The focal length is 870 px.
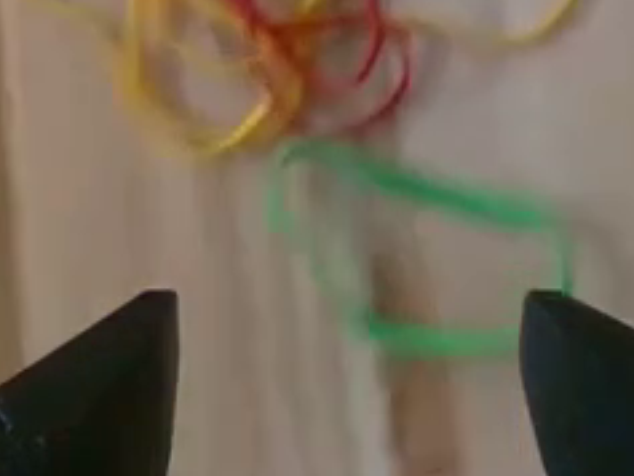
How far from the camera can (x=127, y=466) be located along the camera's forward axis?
8.3 cm

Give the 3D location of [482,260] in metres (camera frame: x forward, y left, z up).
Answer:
(0.195, -0.037, -0.005)

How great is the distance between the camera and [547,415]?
101 millimetres

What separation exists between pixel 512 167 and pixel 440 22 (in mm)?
37

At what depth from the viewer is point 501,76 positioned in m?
0.19

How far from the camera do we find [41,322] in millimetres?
215

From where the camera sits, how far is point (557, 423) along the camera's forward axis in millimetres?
97

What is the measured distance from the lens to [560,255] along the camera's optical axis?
0.19 m

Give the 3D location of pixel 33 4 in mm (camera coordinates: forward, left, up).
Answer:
(216, 73, 60)

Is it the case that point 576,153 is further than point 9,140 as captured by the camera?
No

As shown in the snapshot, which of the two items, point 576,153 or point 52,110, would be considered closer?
point 576,153

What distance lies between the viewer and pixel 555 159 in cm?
19.2

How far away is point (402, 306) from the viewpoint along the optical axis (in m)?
0.20

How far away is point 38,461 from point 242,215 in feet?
0.47

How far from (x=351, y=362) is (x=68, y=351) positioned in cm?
12.0

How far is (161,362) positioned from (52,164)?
0.443ft

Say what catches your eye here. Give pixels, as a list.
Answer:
- green band (424, 244)
